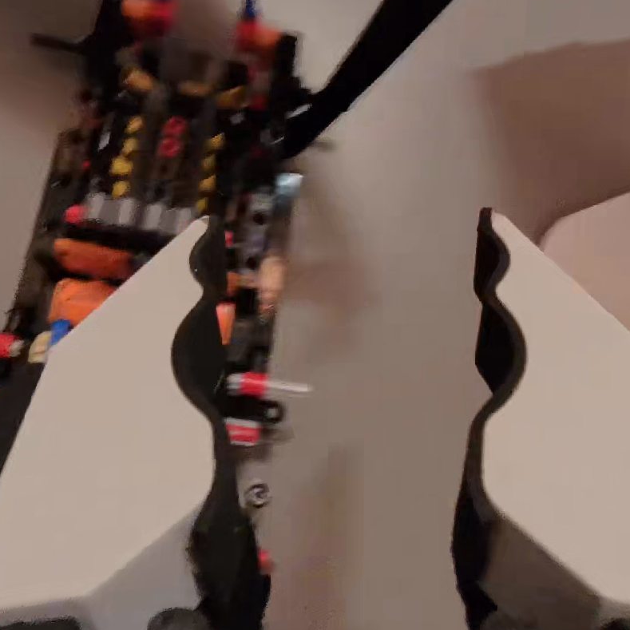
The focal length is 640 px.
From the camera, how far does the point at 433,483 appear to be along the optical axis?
25.3 cm

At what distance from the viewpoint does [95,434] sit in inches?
3.21

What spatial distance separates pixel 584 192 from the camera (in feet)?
0.93

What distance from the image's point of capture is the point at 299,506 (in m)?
0.24

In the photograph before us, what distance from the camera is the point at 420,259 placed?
26.5cm

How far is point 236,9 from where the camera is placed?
265 mm

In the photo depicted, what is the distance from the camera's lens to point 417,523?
0.820 feet

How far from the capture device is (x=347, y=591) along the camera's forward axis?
242 mm
